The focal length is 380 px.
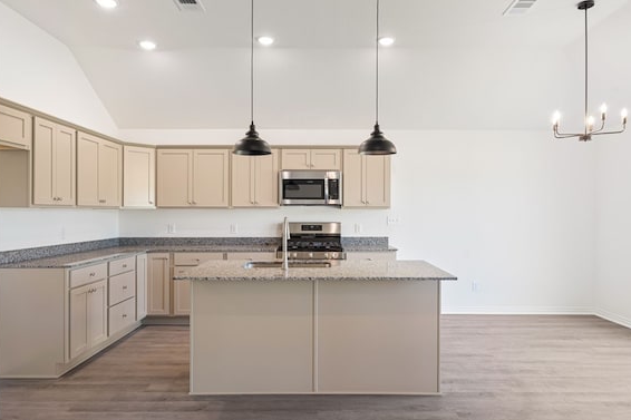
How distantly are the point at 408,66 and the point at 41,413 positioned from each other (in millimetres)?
4678

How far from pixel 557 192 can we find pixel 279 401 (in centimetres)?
475

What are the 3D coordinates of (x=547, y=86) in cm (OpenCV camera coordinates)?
(287, -153, 463)

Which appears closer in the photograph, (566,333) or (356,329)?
(356,329)

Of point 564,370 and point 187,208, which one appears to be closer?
point 564,370

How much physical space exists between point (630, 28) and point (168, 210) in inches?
222

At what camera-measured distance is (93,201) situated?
4.27 meters

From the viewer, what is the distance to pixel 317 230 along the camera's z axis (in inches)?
214

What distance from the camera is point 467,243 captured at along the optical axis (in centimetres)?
538

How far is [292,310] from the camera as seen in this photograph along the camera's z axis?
9.66 ft

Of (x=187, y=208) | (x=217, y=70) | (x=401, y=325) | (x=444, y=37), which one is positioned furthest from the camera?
(x=187, y=208)

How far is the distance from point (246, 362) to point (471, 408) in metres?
1.70

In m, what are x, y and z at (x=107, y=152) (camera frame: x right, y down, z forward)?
(-2.46, -0.69, 4.57)

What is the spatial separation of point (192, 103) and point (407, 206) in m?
3.27

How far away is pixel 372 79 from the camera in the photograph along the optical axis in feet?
15.2

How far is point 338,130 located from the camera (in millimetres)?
5464

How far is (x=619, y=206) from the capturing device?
15.8ft

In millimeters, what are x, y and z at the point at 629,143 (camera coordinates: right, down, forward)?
(3912, -834, 4639)

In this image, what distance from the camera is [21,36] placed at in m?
3.65

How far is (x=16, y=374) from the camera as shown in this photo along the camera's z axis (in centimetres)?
330

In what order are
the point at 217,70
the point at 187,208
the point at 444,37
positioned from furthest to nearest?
the point at 187,208 → the point at 217,70 → the point at 444,37

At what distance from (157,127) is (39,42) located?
5.73 ft
